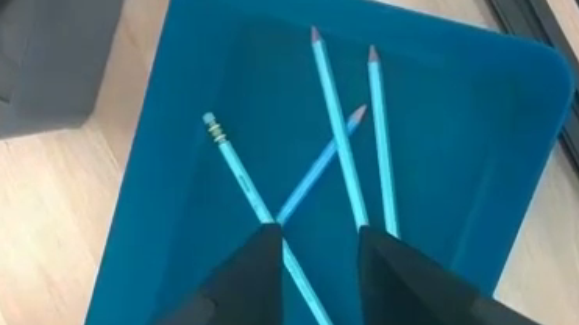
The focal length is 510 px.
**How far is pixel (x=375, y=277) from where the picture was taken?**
9cm

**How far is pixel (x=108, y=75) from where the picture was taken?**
33cm

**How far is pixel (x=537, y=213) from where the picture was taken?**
28cm

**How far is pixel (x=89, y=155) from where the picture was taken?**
34cm

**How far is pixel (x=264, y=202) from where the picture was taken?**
31cm

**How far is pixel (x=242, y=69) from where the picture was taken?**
31cm

